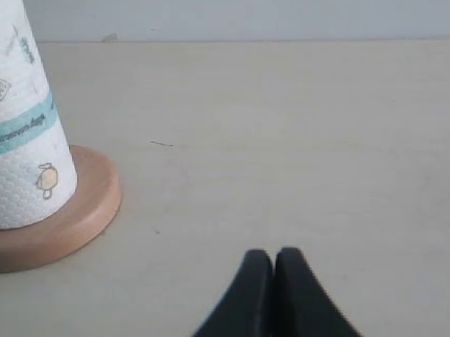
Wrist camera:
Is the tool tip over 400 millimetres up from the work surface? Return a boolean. false
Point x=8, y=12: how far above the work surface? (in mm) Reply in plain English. It's 168 millimetres up.
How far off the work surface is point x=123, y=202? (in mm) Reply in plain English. It's 0 millimetres up.
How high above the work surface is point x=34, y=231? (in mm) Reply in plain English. Its height is 20 millimetres.
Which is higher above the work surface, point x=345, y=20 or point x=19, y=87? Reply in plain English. It's point x=19, y=87.
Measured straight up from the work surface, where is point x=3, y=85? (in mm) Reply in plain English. Its height is 129 millimetres.
